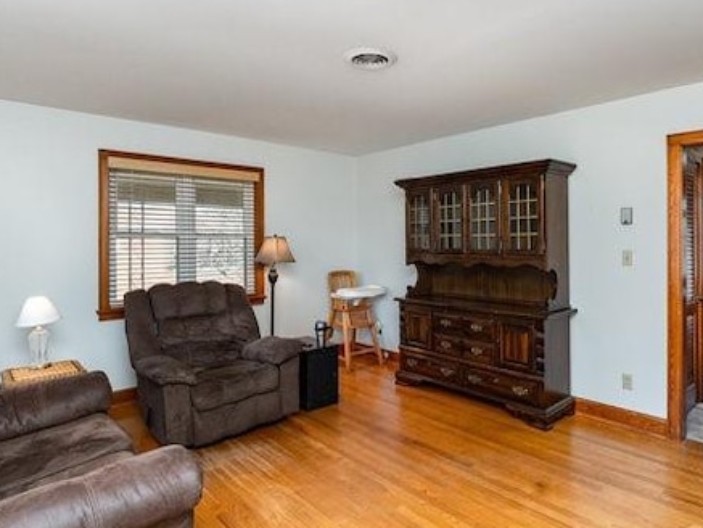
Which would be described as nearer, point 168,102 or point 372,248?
point 168,102

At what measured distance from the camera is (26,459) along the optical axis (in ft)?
7.44

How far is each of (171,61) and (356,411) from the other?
9.06 ft

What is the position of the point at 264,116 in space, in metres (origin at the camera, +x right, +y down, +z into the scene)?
(-0.69, -1.20, 4.03)

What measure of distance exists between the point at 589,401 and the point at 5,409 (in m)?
3.64

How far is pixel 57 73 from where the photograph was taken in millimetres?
3123

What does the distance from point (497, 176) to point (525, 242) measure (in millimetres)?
574

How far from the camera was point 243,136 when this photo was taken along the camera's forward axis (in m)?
4.78

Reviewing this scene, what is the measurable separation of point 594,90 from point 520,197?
0.90 metres

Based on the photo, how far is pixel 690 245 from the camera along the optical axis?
3350mm

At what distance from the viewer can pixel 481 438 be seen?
3303 millimetres

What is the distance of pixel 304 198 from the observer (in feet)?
17.6

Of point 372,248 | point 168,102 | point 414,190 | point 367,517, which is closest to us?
point 367,517

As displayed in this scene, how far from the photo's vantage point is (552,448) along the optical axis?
10.2 feet

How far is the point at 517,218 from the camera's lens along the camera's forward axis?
3.67 meters

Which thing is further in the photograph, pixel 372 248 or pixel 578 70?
pixel 372 248

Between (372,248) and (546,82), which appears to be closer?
(546,82)

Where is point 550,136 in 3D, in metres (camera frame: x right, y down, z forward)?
(1.63, -1.05, 3.79)

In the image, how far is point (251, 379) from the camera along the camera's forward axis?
11.6 feet

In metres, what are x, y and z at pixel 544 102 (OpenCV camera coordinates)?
(1.44, -1.20, 3.44)

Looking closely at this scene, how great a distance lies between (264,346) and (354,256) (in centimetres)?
230

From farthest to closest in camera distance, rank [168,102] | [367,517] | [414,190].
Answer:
[414,190] > [168,102] > [367,517]

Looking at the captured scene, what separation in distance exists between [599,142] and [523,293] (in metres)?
1.37
